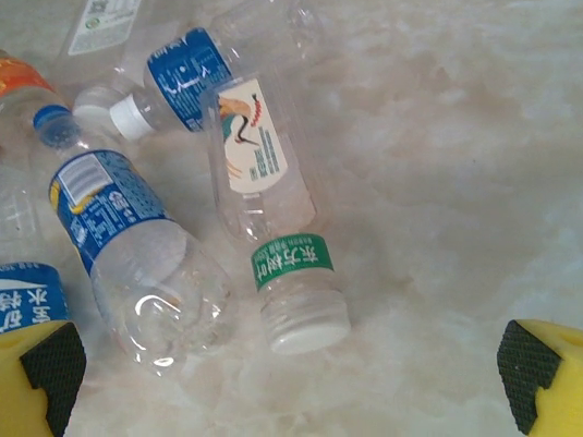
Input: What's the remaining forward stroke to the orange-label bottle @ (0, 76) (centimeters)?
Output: approximately 27.7 centimeters
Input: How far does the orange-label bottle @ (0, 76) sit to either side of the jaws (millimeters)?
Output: 233 millimeters to the left
